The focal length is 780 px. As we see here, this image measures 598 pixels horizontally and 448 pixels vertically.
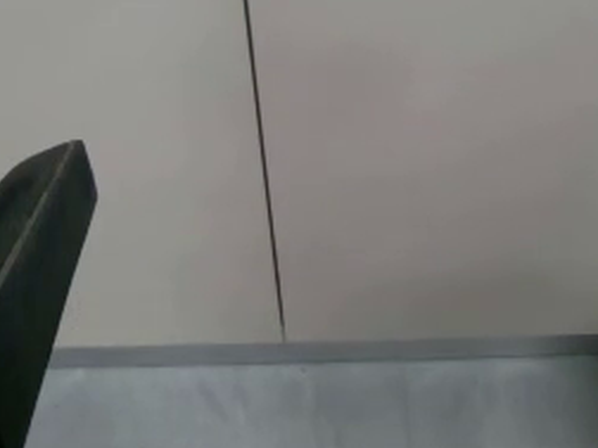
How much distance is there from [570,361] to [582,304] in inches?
7.06

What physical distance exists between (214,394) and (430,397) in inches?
10.26

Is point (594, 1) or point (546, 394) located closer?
point (594, 1)

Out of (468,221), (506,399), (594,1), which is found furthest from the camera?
(506,399)

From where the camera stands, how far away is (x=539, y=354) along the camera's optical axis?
3.120ft

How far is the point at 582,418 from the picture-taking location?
0.893 metres

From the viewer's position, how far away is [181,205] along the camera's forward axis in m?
0.687

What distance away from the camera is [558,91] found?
23.17 inches

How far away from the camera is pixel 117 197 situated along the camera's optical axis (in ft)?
2.219

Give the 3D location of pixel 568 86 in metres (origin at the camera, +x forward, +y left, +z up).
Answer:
(0.586, -0.208, 0.106)

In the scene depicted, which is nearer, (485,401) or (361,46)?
(361,46)

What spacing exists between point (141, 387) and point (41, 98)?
0.473 metres

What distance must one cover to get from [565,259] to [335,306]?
0.233 meters

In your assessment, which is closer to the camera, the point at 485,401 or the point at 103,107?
the point at 103,107

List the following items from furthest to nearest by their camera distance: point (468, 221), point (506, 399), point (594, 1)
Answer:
point (506, 399) → point (468, 221) → point (594, 1)

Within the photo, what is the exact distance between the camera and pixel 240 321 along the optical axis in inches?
32.21

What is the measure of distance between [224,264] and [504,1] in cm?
36.3

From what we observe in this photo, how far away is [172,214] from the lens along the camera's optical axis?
0.695m

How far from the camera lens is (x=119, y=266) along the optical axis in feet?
2.461

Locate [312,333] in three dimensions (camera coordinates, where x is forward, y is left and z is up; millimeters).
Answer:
(836, -15, -116)

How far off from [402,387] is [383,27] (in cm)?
52.1

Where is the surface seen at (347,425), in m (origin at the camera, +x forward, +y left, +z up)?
(0.913, -0.058, -0.234)

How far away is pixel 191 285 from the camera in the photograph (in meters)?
0.773
